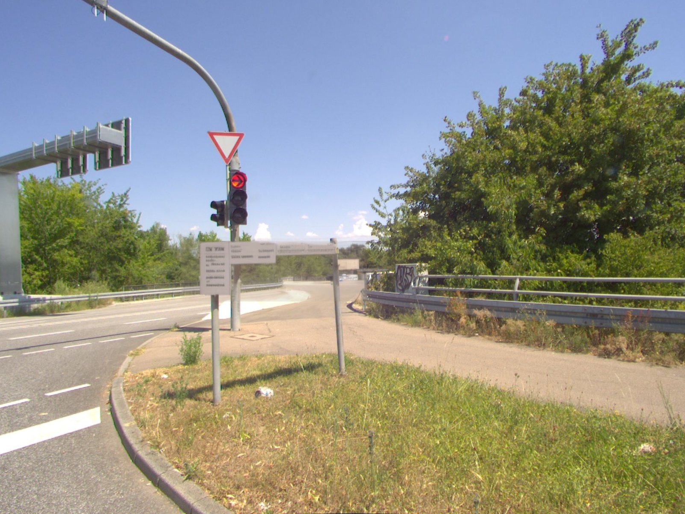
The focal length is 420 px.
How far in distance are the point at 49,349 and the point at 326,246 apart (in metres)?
6.71

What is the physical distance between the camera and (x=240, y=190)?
944cm

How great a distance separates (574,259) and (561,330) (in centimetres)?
182

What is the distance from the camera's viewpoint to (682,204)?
10186 mm

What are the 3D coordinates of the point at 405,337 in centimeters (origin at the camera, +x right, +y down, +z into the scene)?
(117, 145, 781)

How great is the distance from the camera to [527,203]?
9.35 meters

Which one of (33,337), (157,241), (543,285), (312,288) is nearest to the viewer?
(312,288)

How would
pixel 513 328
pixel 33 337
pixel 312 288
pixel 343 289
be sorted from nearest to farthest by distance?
pixel 312 288 < pixel 343 289 < pixel 513 328 < pixel 33 337

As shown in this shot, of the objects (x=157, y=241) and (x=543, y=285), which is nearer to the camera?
(x=543, y=285)

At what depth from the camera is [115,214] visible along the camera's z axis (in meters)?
32.3

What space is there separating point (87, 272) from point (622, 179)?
1358 inches

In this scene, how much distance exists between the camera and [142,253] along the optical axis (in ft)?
128

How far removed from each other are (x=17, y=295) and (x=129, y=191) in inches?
514

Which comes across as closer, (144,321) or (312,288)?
(312,288)

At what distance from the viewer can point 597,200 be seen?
31.2 feet

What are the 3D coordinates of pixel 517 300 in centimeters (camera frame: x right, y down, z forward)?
(314, 75, 747)

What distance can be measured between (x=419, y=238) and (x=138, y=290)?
97.9ft

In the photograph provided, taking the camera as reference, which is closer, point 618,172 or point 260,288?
point 260,288

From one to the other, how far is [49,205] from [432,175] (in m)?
26.8

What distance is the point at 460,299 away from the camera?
26.9 ft

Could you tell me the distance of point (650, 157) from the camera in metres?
8.61

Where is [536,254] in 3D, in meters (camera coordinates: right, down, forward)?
(4.19, -0.05, 8.98)

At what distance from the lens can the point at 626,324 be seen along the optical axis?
19.8 ft
